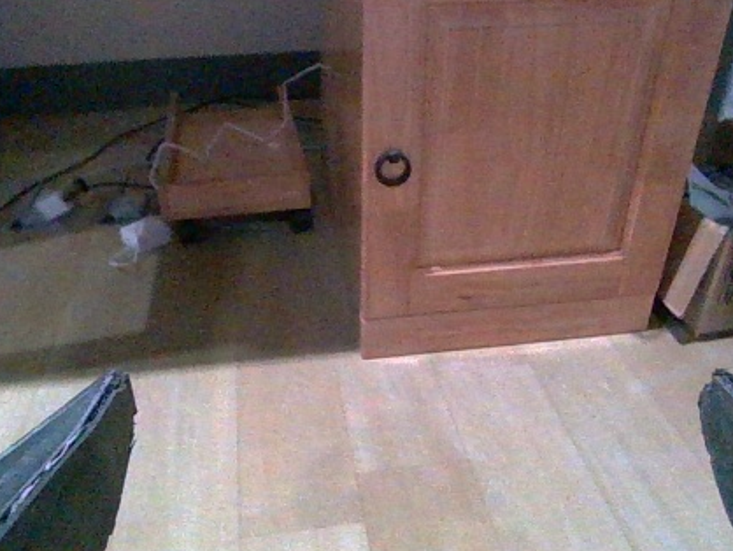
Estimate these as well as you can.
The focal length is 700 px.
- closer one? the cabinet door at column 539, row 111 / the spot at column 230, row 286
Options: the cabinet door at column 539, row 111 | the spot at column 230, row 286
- the cabinet door at column 539, row 111
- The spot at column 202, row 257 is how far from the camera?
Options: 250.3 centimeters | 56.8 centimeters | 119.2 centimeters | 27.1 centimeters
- 119.2 centimeters
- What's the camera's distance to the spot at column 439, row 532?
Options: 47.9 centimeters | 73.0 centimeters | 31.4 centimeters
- 73.0 centimeters
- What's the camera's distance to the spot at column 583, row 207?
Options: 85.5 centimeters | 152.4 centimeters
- 85.5 centimeters
